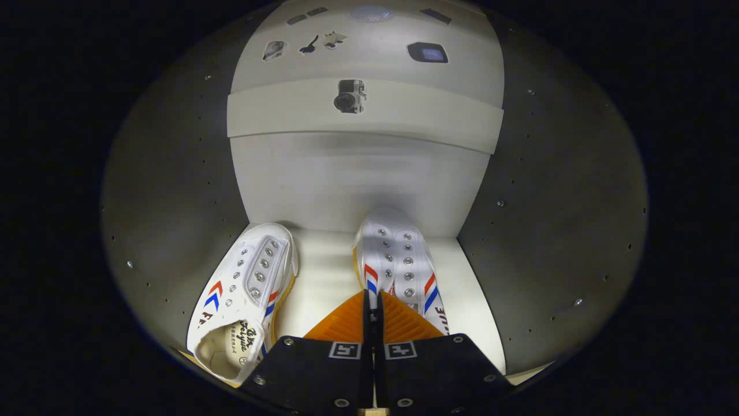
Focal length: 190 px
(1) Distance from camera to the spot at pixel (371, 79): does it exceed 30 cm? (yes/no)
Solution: No.
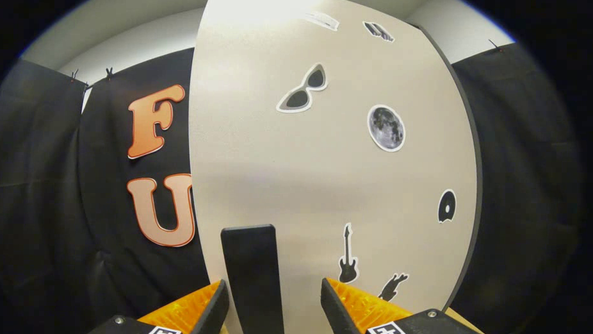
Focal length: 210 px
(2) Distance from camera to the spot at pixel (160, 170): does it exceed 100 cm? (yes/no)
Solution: No.
